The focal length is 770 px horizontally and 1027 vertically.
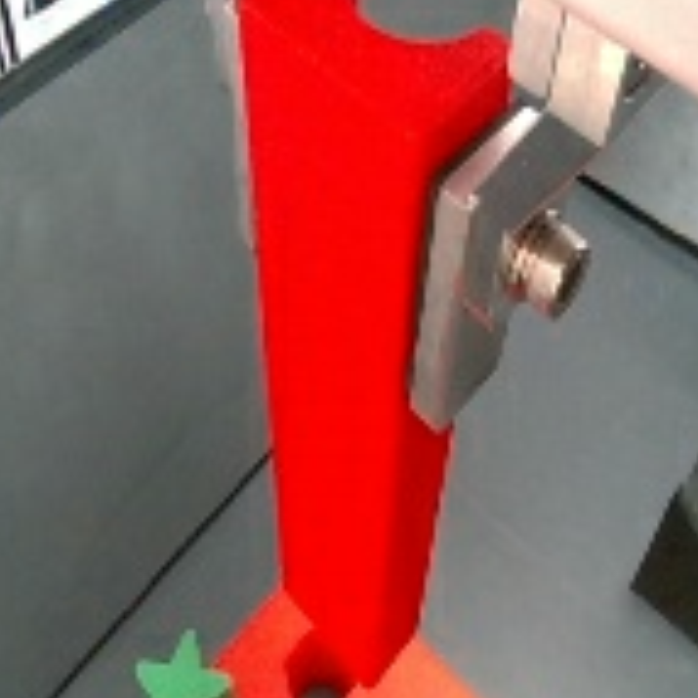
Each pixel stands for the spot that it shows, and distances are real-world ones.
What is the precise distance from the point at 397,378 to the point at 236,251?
0.345m

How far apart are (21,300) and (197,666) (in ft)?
0.707

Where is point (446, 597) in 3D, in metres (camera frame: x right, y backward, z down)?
(0.057, -0.445, 0.110)

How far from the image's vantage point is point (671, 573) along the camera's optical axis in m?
0.424

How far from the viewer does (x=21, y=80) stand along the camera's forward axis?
455mm

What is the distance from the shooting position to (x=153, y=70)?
45.6cm

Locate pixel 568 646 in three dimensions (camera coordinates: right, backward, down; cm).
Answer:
(12.5, -43.0, 12.7)

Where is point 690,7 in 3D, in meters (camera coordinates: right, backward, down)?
(0.032, -0.075, -0.024)

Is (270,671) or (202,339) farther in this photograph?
(202,339)

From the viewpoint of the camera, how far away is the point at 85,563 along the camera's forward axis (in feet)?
1.367

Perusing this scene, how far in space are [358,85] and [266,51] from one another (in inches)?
0.82

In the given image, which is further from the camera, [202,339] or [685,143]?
[685,143]

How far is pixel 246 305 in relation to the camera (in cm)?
48.4

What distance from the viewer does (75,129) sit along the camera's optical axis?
42.8 centimetres

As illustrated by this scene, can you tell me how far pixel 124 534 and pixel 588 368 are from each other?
0.321 metres

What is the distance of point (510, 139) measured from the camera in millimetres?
119

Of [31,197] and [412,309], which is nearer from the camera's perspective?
[412,309]

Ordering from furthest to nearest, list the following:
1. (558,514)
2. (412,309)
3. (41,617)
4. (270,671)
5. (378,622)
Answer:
(558,514) > (41,617) > (270,671) > (378,622) > (412,309)

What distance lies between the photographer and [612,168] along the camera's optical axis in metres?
0.622

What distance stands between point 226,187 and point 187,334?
0.074 meters

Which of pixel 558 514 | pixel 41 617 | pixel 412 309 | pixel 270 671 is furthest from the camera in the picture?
pixel 558 514

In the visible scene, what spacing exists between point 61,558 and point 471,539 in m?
0.240

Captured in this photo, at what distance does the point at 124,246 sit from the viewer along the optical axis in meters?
0.440
